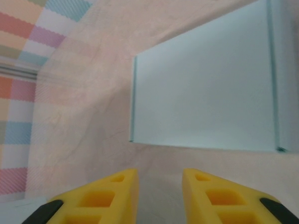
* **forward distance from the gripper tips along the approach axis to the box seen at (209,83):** 7.6 centimetres
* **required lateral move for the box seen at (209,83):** right
